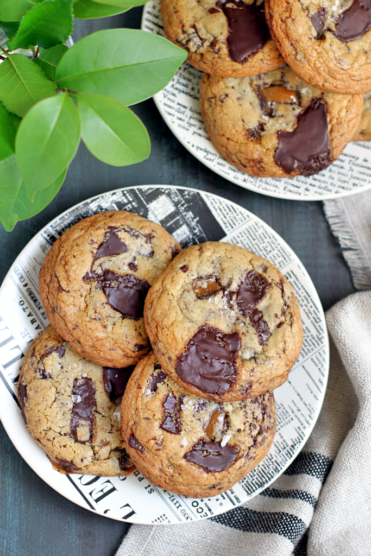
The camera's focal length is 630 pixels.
Taking depth into account, the melted chocolate piece at <306, 142> and the chocolate chunk cookie at <277, 122> are 21 mm apart.
From where the picture was taken, the melted chocolate piece at <306, 142> is about 371 mm away.
The picture puts the chocolate chunk cookie at <277, 122> at a depth of 369 mm.
In this image, the depth of point <351, 203> is roughly 434 mm.
In this image, the depth of point <85, 10> is roughly 273 mm.
